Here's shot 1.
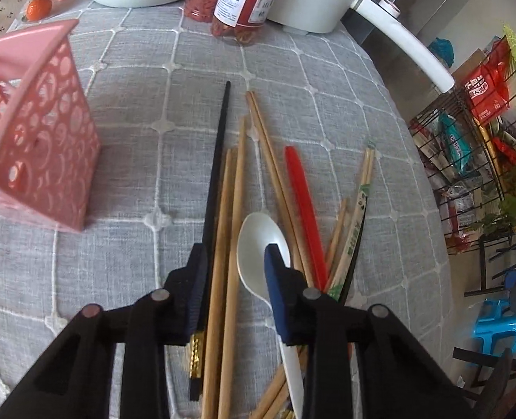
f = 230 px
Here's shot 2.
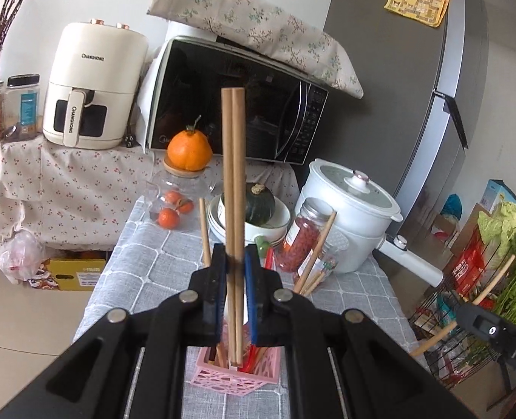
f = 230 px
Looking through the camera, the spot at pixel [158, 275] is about 333 mm away.
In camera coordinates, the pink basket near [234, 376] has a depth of 175 mm.
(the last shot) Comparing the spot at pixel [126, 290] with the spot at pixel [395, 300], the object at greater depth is the spot at pixel [395, 300].
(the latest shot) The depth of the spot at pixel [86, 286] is 502 mm.
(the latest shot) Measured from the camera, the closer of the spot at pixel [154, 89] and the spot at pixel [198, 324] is the spot at pixel [198, 324].
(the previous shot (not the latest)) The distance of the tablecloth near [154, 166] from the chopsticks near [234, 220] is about 64 mm.
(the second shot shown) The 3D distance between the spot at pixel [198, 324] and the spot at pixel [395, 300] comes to 551 mm.
